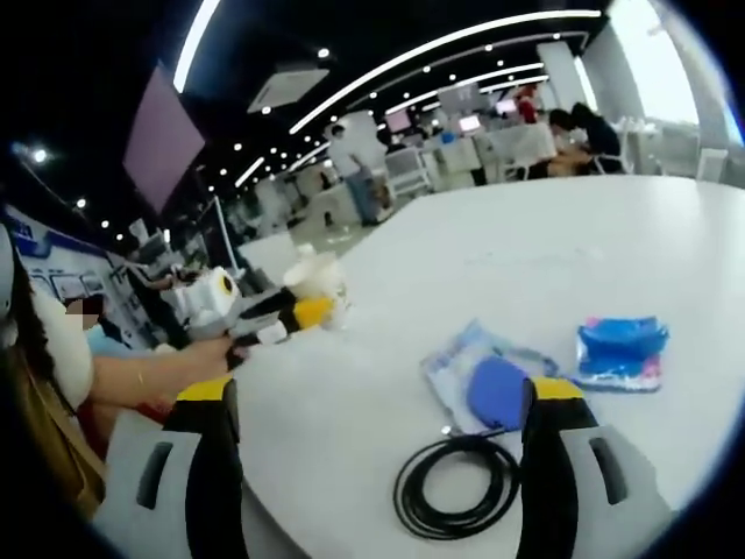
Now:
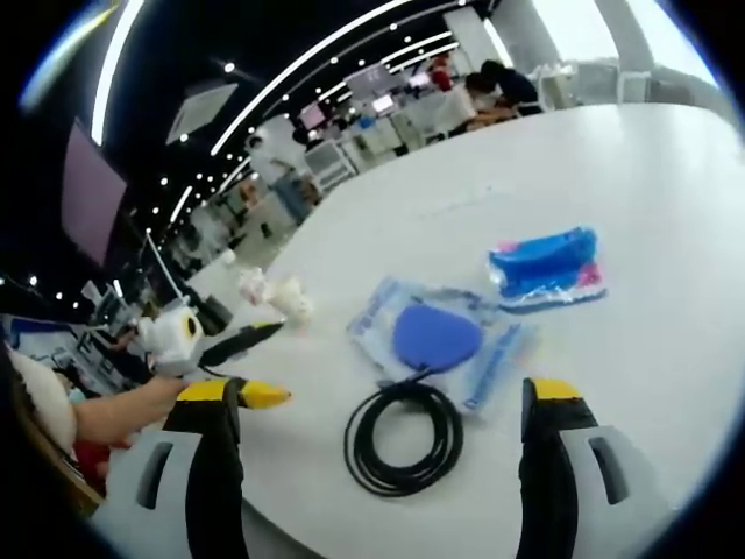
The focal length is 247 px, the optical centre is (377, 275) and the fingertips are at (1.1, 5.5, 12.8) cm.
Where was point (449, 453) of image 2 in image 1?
[501, 507]
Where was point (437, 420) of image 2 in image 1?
[495, 476]
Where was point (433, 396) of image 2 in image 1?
[498, 454]
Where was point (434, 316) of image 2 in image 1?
[513, 374]
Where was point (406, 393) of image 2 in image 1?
[473, 446]
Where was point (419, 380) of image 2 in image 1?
[489, 437]
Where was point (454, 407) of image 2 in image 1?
[518, 469]
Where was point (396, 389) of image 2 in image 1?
[464, 441]
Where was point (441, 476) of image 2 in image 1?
[484, 527]
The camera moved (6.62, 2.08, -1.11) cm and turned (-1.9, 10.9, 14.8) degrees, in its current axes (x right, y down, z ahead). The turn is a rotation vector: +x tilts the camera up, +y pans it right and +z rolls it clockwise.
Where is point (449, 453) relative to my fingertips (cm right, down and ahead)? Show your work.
Same point in image 1: (501, 507)
Lens distortion: too large to triangulate
Estimated depth ≈ 15.1 cm
Right of the camera ≈ 5.7 cm
Down from the camera ≈ 14.1 cm
From the fingertips = (right, down, depth) − fingertips = (5.7, 14.1, 15.1) − (1.1, 5.5, 12.8) = (4.6, 8.6, 2.3) cm
Between the fingers? no
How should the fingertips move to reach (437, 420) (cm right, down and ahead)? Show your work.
Same point in image 1: (495, 476)
Lens distortion: too large to triangulate
Estimated depth ≈ 17.9 cm
Right of the camera ≈ 5.1 cm
Down from the camera ≈ 12.4 cm
From the fingertips = (right, down, depth) − fingertips = (5.1, 12.4, 17.9) − (1.1, 5.5, 12.8) = (4.0, 6.9, 5.1) cm
Between the fingers? no
